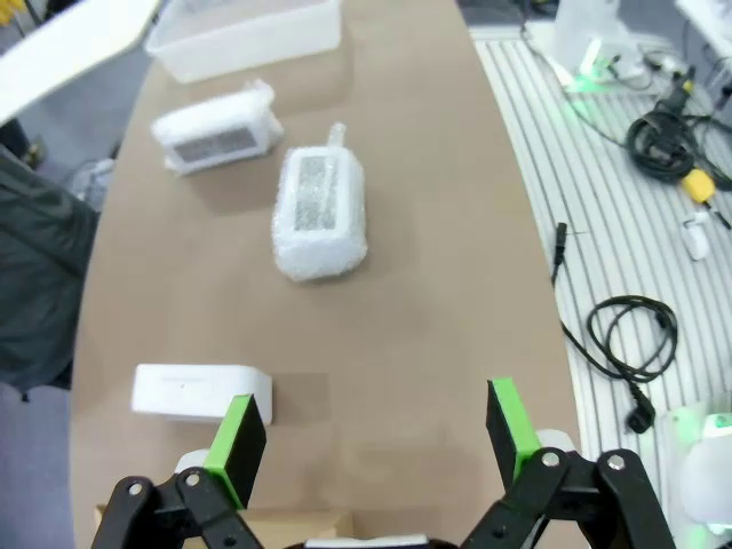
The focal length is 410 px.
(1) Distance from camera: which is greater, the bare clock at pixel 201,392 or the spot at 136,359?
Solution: The spot at 136,359.
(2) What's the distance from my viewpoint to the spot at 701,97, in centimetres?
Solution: 65.1 centimetres.
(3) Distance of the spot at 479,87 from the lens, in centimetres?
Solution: 53.3 centimetres.
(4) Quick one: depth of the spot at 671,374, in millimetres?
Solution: 473 millimetres.
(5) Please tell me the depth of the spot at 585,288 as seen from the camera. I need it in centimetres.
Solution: 54.3 centimetres.
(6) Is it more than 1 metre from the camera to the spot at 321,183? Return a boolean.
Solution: False
